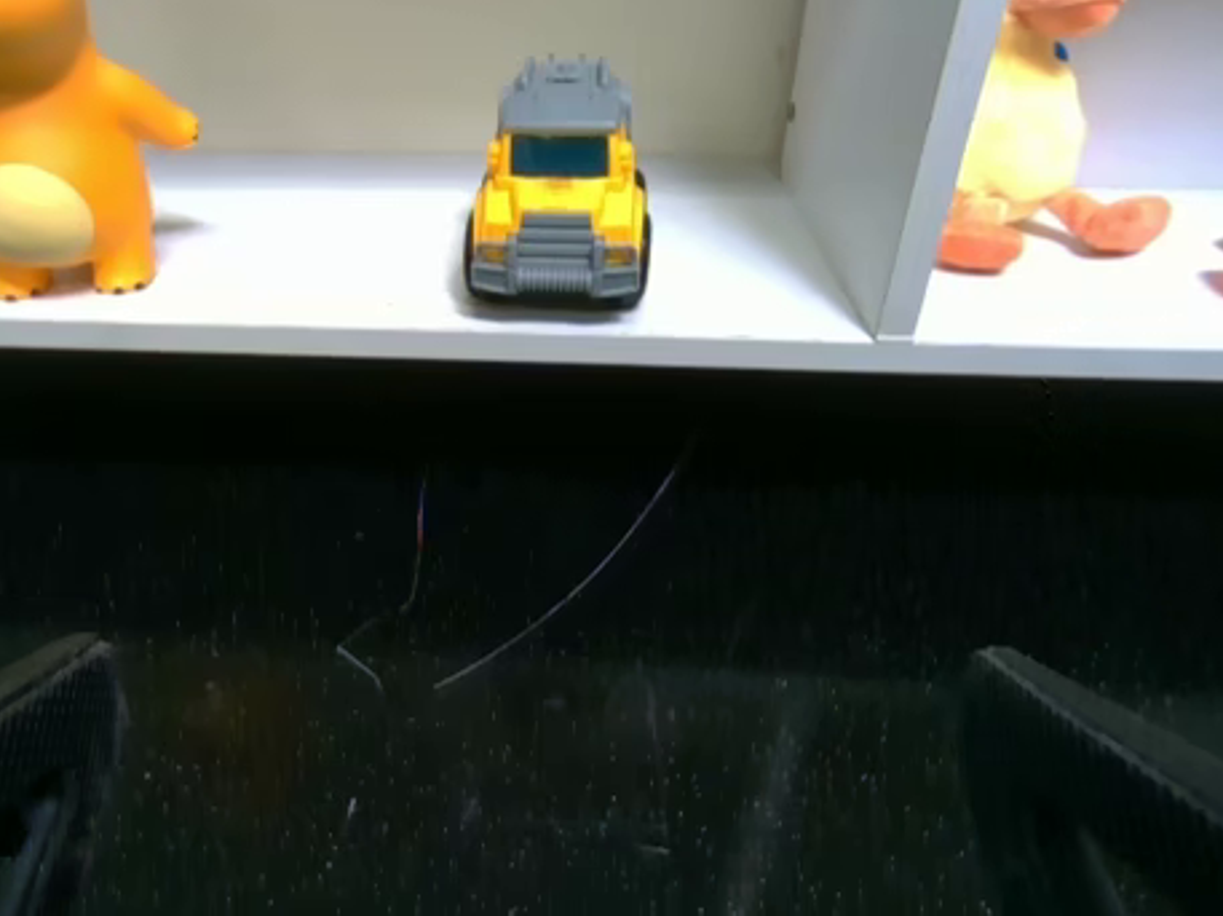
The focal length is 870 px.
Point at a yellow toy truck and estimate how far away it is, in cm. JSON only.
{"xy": [560, 223], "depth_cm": 27.9}
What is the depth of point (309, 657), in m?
0.297
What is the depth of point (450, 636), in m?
0.305
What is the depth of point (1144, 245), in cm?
34.7
